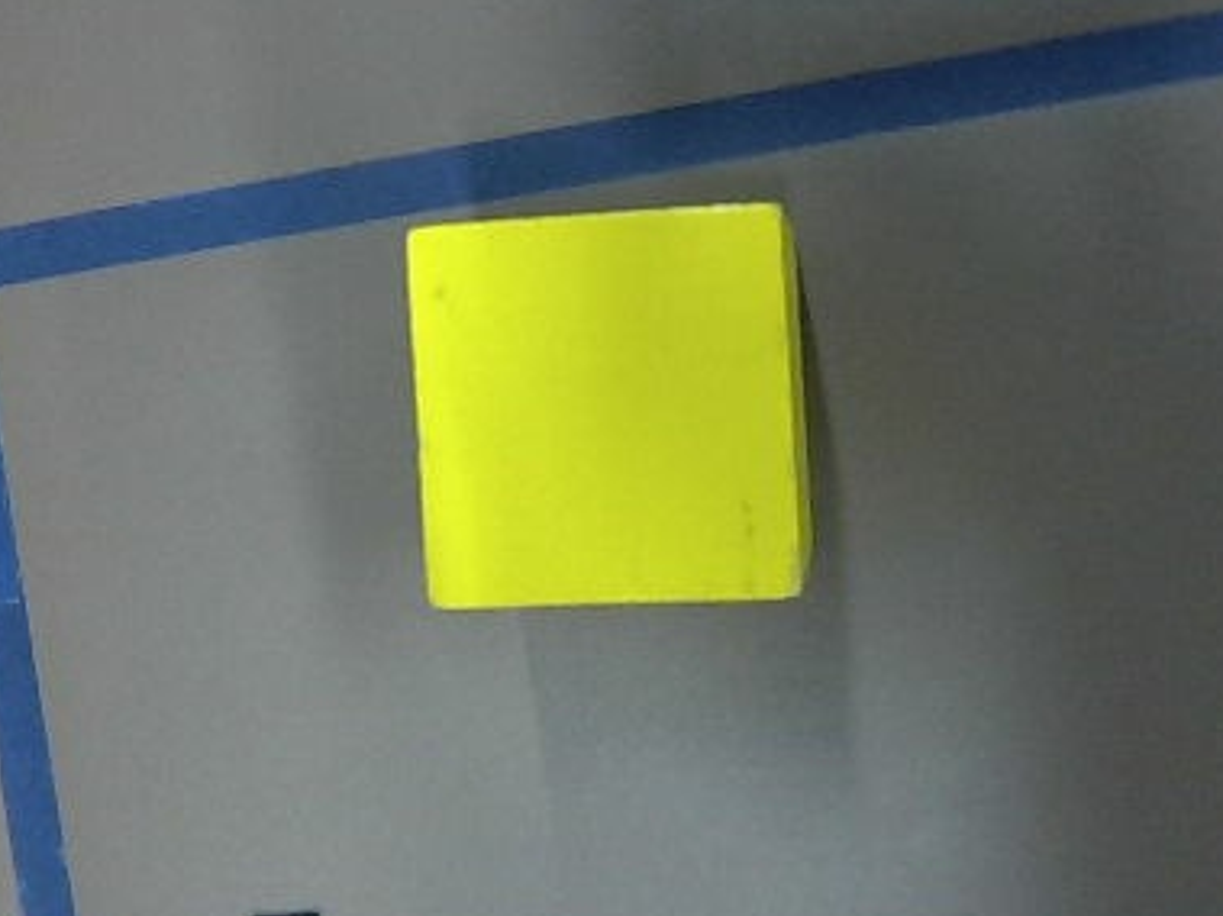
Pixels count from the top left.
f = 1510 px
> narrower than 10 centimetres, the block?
Yes.
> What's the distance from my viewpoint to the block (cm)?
Approx. 20.3 centimetres.
